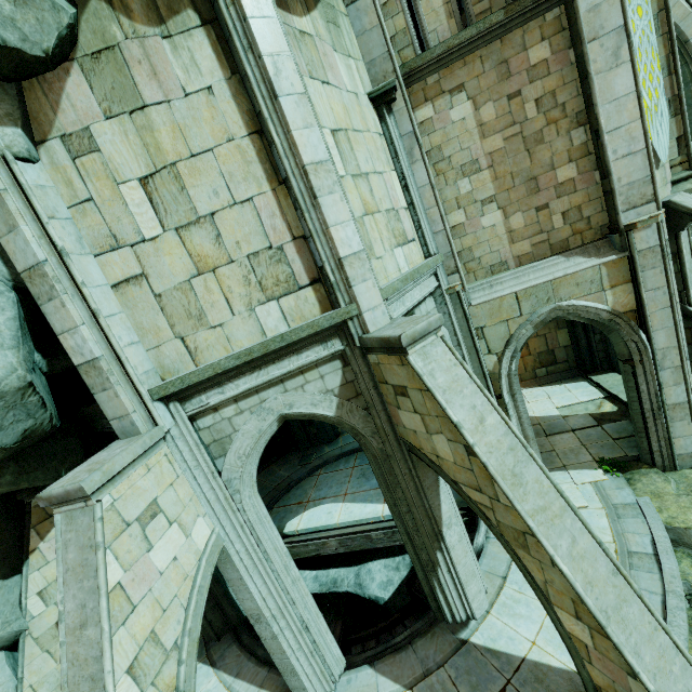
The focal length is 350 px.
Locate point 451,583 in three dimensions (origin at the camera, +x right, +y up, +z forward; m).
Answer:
(2.17, -4.88, 7.12)

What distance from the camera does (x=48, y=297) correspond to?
15.8 feet

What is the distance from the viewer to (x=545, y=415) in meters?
12.7

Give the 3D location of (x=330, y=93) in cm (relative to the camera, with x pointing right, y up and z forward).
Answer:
(-29, 464, 636)

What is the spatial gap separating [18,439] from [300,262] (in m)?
5.01

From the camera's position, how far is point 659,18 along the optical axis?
7324 millimetres

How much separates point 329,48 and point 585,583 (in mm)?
9517

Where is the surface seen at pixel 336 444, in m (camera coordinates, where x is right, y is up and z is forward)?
(-0.44, -4.78, 16.70)

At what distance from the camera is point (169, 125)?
16.6ft

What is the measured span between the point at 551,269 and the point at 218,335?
761 centimetres

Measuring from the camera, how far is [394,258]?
7.20 m

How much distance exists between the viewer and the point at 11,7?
4.00m

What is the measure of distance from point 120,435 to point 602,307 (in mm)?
10050

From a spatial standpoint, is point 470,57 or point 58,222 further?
point 470,57

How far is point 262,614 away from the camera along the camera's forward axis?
6.38 meters

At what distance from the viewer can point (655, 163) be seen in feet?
25.1

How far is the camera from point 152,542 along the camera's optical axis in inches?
188

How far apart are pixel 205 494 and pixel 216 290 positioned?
3.44 m

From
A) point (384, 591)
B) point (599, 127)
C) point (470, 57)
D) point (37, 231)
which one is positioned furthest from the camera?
point (384, 591)

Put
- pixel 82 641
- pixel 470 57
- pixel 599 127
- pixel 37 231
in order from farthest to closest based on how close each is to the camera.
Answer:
pixel 470 57 > pixel 599 127 > pixel 37 231 > pixel 82 641

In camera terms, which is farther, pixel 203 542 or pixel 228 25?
pixel 203 542

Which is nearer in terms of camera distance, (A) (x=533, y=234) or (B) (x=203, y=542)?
(B) (x=203, y=542)

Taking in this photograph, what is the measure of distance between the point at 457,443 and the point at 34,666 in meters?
9.92
